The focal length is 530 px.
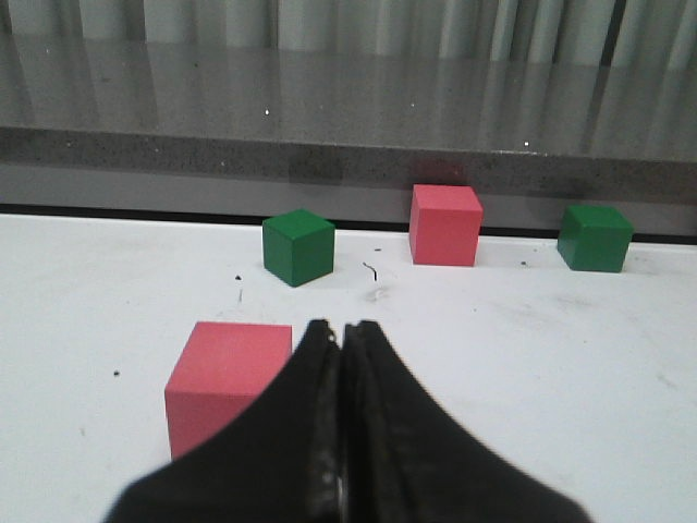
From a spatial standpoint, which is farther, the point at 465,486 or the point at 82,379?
the point at 82,379

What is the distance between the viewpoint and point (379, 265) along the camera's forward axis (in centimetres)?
51.6

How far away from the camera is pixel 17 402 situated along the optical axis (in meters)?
0.338

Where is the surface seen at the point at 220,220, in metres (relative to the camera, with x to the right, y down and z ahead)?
(-0.141, -0.018, 0.587)

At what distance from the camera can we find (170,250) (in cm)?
52.2

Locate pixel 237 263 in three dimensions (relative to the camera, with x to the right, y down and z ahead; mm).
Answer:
(-106, 25, 507)

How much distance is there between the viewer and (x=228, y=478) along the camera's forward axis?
2.42 inches

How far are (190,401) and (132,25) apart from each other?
1050mm

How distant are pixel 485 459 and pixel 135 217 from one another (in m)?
0.578

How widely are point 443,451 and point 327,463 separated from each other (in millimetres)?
15

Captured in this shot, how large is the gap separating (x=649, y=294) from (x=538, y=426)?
22.2 centimetres

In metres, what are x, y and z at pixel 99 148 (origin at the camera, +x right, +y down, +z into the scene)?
(-0.255, -0.090, 0.549)

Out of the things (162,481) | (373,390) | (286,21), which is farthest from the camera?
(286,21)

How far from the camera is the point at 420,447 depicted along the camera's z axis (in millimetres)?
71

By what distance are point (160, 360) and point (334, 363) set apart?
0.307m

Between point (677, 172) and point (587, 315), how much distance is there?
20.8 centimetres

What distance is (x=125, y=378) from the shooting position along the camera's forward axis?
0.361 metres

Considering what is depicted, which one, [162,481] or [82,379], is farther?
[82,379]

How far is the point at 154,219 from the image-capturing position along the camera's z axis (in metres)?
0.588

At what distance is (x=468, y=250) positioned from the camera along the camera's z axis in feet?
1.673

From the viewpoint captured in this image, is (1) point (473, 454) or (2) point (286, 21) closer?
(1) point (473, 454)

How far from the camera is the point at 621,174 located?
54.9 cm

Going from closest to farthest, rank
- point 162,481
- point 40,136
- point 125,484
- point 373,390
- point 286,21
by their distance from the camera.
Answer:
point 162,481, point 373,390, point 125,484, point 40,136, point 286,21
